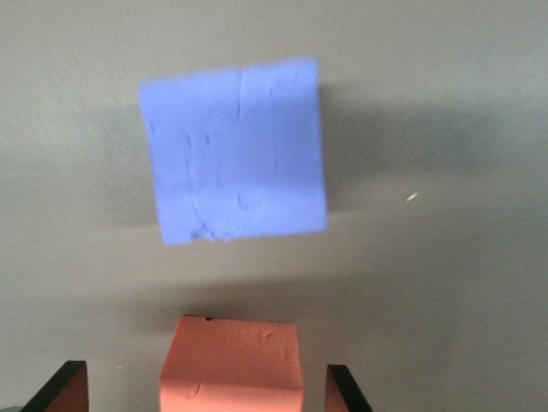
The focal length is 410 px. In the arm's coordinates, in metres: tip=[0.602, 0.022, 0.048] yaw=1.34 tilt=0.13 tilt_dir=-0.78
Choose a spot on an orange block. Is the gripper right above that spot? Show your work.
Orange block: pixel (230, 381)
Where the gripper would land: (208, 381)
Offset right in the picture ~ 0.009 m
Offset up in the picture ~ -0.001 m
Picture right, in the arm's axes = (cos(yaw), sin(yaw)) = (cos(1.34), sin(1.34)) = (0.229, 0.973)
Picture up, in the arm's axes = (-sin(yaw), cos(yaw)) = (-0.973, 0.229)
Move = offset right * picture right + offset up * picture up = 0.009 * (0.229, 0.973) + (-0.001) * (-0.973, 0.229) = (0.003, 0.009) m
Goal = tip + move = (0.602, 0.022) + (0.003, 0.009) = (0.605, 0.031) m
Distance to move = sqrt(0.003**2 + 0.009**2) = 0.009 m
Lined up (within 0.02 m)? 0.009 < 0.02, so yes
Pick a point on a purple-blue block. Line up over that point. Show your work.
Purple-blue block: pixel (234, 135)
Where the gripper would land: (208, 381)
Offset right in the picture ~ 0.014 m
Offset up in the picture ~ 0.099 m
Picture right, in the arm's axes = (cos(yaw), sin(yaw)) = (cos(1.34), sin(1.34)) = (0.229, 0.973)
Picture up, in the arm's axes = (-sin(yaw), cos(yaw)) = (-0.973, 0.229)
Move = offset right * picture right + offset up * picture up = 0.014 * (0.229, 0.973) + 0.099 * (-0.973, 0.229) = (-0.093, 0.036) m
Goal = tip + move = (0.602, 0.022) + (-0.093, 0.036) = (0.509, 0.058) m
Distance to move = sqrt((-0.093)**2 + 0.036**2) = 0.100 m
Lined up to begin with (within 0.02 m)? 0.100 >= 0.02, so no
